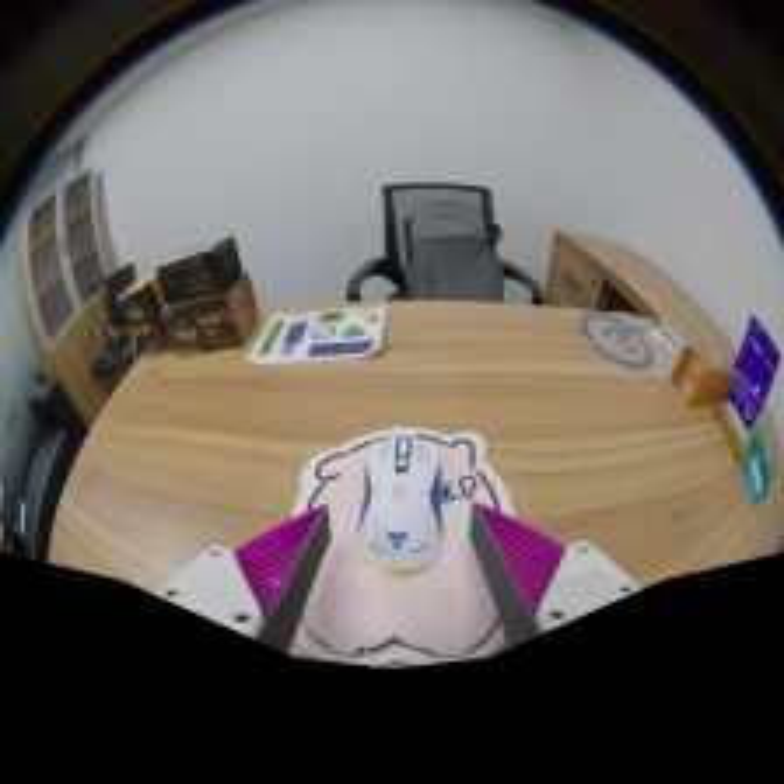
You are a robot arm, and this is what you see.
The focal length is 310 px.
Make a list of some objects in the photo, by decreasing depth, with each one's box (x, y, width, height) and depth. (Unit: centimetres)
black office chair: [346, 182, 196, 122], 93.6 cm
wooden cabinet: [546, 231, 105, 84], 84.8 cm
purple sign: [284, 322, 24, 21], 46.4 cm
white printed paper sheet: [248, 304, 137, 60], 45.3 cm
brown cardboard box: [161, 273, 98, 84], 41.8 cm
white printed paper sheet: [567, 308, 115, 66], 41.2 cm
brown cardboard box: [119, 273, 53, 84], 39.3 cm
white computer mouse: [357, 430, 87, 144], 21.3 cm
pink mouse pad: [294, 427, 220, 238], 17.2 cm

